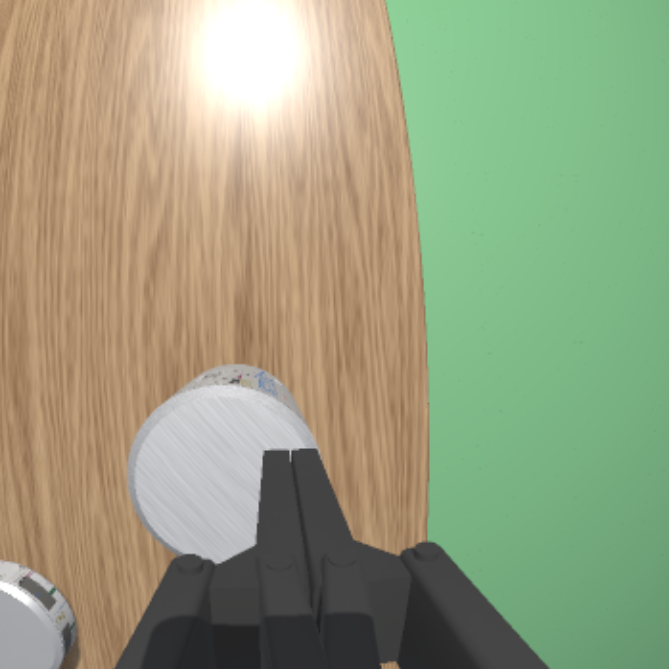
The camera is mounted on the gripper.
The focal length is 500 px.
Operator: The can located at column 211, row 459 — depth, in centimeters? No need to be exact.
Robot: 17
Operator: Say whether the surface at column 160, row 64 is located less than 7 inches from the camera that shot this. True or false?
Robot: false
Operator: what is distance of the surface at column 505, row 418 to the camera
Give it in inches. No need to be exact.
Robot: 44
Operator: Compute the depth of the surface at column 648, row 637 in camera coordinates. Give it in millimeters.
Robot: 1231
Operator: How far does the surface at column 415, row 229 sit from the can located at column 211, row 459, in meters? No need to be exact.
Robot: 0.19
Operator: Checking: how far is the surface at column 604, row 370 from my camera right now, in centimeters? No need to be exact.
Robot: 116
